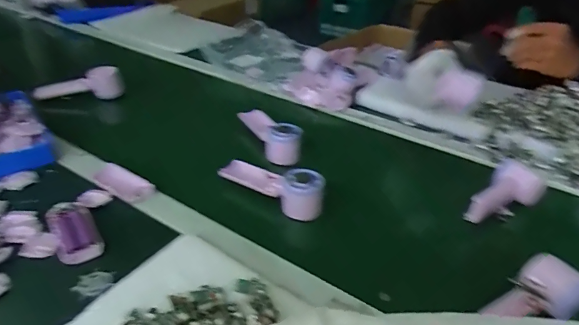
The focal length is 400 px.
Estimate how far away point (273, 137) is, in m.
0.701
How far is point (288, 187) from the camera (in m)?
0.575
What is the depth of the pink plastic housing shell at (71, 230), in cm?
51.1
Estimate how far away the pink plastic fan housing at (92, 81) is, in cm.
81.9
